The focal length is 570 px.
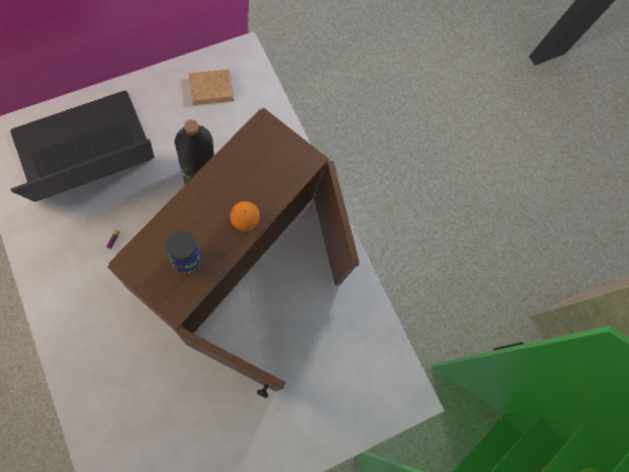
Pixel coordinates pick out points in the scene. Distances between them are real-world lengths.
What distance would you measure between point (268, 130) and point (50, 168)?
609 mm

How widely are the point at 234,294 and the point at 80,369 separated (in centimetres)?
40.6

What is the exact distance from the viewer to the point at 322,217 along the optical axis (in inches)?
57.89

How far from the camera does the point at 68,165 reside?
1465 mm

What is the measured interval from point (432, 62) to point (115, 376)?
1841 millimetres

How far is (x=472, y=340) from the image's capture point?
215.3 cm

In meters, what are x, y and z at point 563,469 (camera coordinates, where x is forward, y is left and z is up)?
(1.546, -0.638, -0.601)

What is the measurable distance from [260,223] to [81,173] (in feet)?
1.544

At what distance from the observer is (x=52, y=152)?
1.471 metres

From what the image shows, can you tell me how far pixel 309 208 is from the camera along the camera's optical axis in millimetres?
1531

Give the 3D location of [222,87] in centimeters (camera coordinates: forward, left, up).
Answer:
(156.9, 25.7, 41.5)

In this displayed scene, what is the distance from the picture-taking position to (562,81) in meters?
2.527

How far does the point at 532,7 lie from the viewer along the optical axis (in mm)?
2625

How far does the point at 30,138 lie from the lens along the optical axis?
147.3 centimetres

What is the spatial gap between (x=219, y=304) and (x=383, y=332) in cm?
41.6

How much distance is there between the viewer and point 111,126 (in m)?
1.511

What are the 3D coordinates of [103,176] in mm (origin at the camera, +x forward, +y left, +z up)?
(1474, 557, 156)
